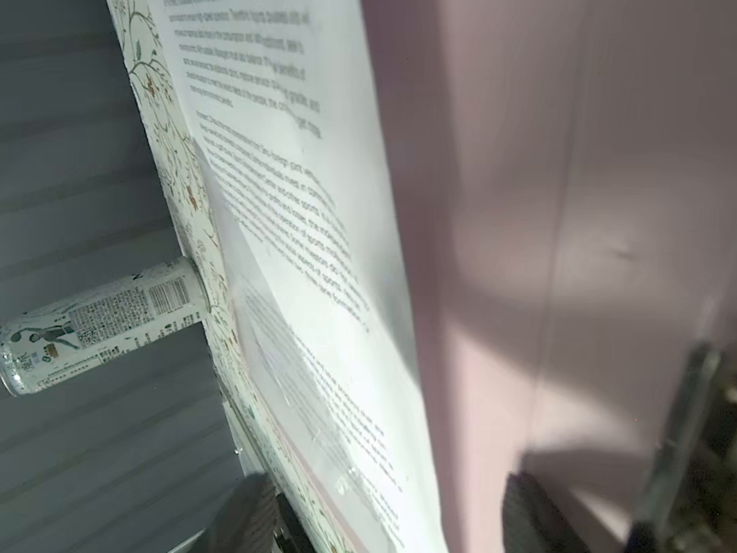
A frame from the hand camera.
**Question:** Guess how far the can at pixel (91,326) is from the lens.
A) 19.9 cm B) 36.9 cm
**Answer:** B) 36.9 cm

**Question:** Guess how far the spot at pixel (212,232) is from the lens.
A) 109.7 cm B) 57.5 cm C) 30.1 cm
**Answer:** C) 30.1 cm

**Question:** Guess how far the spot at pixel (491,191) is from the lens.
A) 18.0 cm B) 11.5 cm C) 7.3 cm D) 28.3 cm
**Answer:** C) 7.3 cm

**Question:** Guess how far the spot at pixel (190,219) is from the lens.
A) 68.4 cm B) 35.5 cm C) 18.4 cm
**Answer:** B) 35.5 cm

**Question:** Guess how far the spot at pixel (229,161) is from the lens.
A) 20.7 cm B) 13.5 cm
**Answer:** A) 20.7 cm

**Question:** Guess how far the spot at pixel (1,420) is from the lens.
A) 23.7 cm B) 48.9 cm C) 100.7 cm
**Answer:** B) 48.9 cm

